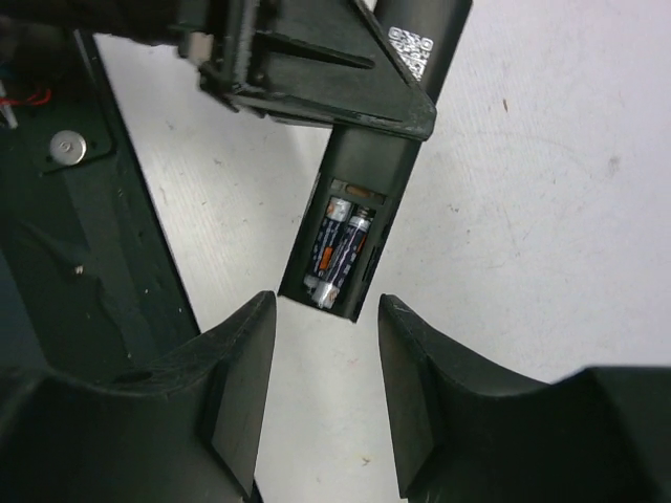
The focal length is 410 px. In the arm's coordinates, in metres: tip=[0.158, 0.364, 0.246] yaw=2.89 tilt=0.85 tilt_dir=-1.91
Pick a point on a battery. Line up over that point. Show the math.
Battery: pixel (339, 209)
Going straight down, the gripper lands at: (317, 288)
Error right in the image ≈ 0.008 m
Error up in the image ≈ 0.036 m
Image right, in the arm's axes = (cos(yaw), sin(yaw)) = (cos(2.89), sin(2.89)) = (-0.969, 0.249)
Image up, in the arm's axes = (-sin(yaw), cos(yaw)) = (-0.249, -0.969)
Move = error right * image right + error up * image up = 0.008 * (-0.969, 0.249) + 0.036 * (-0.249, -0.969) = (-0.017, -0.033) m
Target = tip + move = (0.158, 0.364) + (-0.017, -0.033) = (0.141, 0.331) m
Length of the move = sqrt((-0.017)^2 + (-0.033)^2) = 0.037 m
Lined up to begin with (within 0.02 m)? 0.037 >= 0.02, so no
